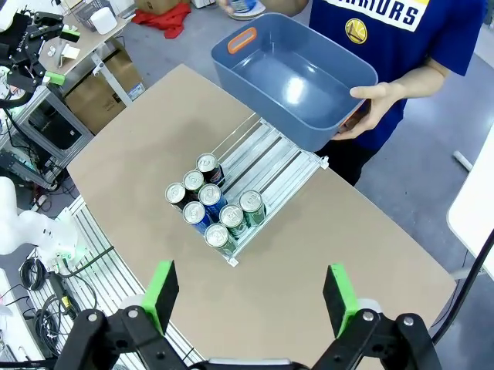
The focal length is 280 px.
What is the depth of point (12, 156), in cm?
142.6
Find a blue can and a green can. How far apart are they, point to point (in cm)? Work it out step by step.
Blue can: pixel (196, 216), depth ≈ 60.6 cm
Green can: pixel (252, 206), depth ≈ 60.0 cm
Difference across the image ≈ 12.4 cm
Depth difference = 60.6 - 60.0 = 0.6 cm
Distance = sqrt(difference across the image^2 + depth difference^2) = sqrt(12.4^2 + 0.6^2) = 12.4 cm
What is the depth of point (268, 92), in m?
0.579
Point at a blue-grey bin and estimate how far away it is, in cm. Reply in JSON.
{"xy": [294, 76], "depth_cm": 58.2}
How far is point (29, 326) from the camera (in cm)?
80.9
